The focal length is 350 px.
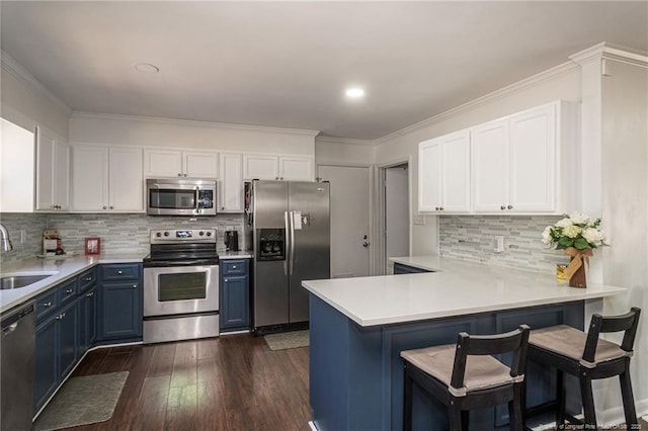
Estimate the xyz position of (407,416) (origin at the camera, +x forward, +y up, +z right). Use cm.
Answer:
(177, -102, 42)

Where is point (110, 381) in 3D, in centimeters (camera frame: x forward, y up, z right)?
(281, -134, -171)

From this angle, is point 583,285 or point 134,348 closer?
point 583,285

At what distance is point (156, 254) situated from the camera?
13.1 ft

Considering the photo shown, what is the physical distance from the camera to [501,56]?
246 cm

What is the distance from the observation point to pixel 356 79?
113 inches

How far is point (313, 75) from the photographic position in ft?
9.16

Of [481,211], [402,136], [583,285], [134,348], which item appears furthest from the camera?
[402,136]

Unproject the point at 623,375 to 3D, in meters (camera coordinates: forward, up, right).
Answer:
(1.81, -0.83, 1.54)

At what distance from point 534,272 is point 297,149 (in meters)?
3.06

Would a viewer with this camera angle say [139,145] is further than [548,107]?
Yes

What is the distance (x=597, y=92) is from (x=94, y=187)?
463cm

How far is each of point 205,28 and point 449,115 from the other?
2.66 m

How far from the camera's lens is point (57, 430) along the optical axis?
2.19 meters

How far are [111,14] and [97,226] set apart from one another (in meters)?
2.83

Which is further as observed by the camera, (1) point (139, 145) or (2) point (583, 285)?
(1) point (139, 145)

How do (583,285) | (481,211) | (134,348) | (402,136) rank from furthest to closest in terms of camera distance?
(402,136) > (134,348) > (481,211) > (583,285)

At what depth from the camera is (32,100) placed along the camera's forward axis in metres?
2.96

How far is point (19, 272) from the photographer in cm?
264

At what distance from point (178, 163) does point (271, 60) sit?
85.0 inches

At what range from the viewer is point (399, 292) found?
201cm

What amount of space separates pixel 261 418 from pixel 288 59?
8.12 feet

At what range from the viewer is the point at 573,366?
176 centimetres
